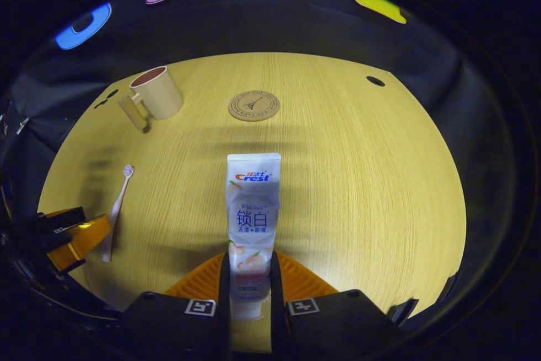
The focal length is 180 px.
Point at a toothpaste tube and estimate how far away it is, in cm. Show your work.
Position in the image: (253, 207)
Edges: (229, 235), (275, 236)
Size in the image = sqrt((275 - 229)^2 + (236 - 235)^2) = 46 px
Actual size: about 3.2 cm
Distance from the camera = focal length * actual size / size in the image = 180 * 3.2 / 46 = 12.5 cm
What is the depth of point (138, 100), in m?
0.24
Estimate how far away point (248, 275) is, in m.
0.12
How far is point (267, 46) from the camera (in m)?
0.38
